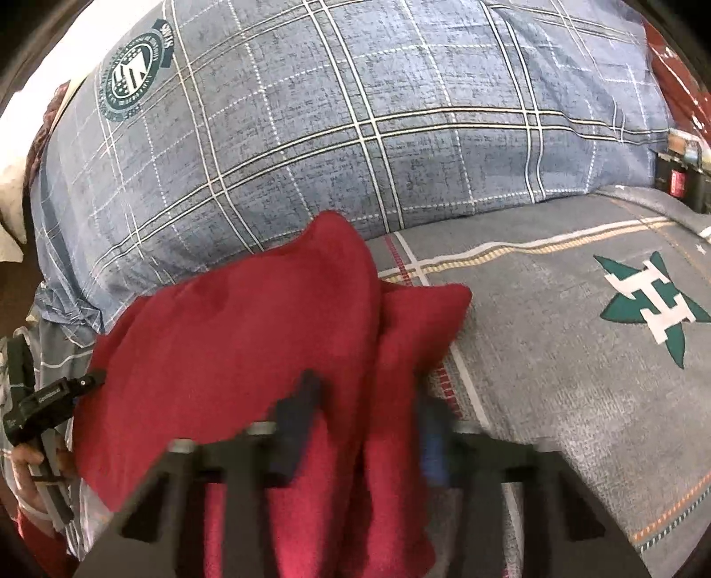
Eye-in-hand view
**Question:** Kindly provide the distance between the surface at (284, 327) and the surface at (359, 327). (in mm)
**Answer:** roughly 41 mm

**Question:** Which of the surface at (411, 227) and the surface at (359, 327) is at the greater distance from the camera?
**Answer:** the surface at (411, 227)

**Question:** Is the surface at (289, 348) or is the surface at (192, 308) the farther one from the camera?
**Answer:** the surface at (192, 308)

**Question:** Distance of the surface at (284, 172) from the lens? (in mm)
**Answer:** roughly 224 mm

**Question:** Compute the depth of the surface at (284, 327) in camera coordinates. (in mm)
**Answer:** roughly 137 mm

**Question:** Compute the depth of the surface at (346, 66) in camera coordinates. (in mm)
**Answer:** roughly 172 mm

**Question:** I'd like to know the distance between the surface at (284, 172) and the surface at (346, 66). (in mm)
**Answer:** roughly 116 mm

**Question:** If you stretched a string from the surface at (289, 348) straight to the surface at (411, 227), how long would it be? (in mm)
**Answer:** roughly 173 mm

